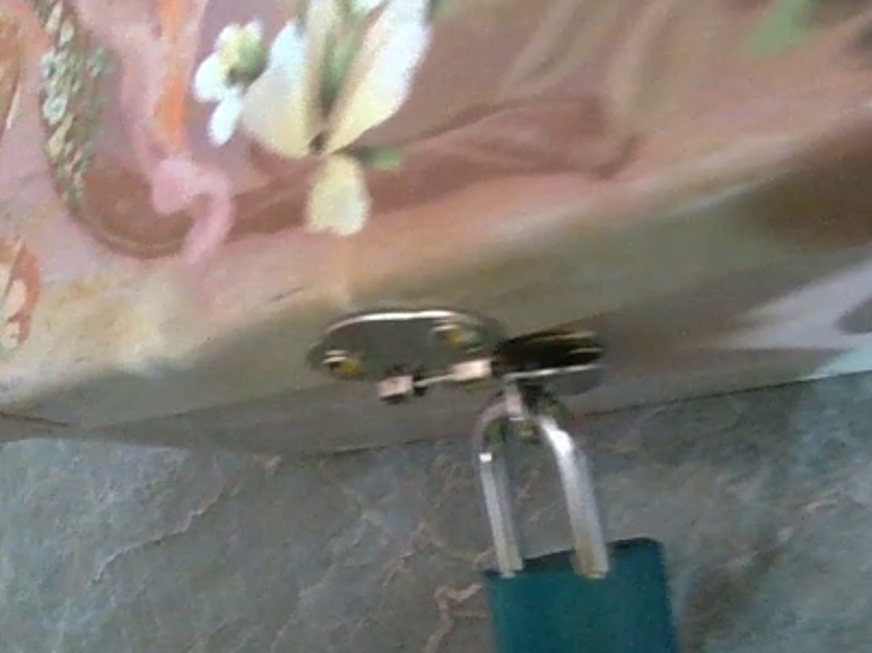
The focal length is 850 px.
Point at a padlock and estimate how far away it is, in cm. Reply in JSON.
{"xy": [583, 612], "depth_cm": 10.9}
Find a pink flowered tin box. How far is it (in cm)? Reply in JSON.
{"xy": [766, 159], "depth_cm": 5.5}
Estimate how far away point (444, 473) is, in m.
0.182
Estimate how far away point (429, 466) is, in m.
0.185
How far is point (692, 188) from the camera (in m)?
0.059
